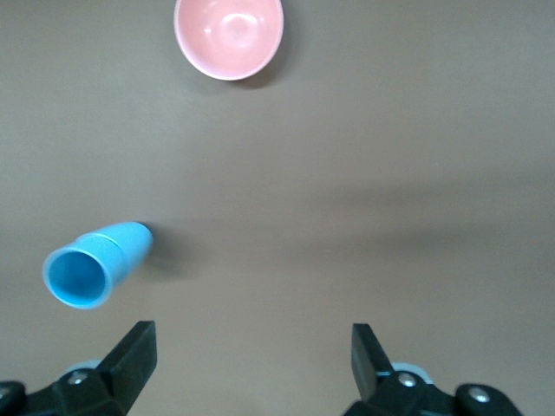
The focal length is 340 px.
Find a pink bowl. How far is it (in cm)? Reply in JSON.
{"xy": [230, 38], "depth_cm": 45.8}
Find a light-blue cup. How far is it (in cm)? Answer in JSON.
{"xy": [83, 270], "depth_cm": 46.3}
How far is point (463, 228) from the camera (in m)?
0.506
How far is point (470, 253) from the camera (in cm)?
51.4
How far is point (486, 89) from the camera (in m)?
0.459
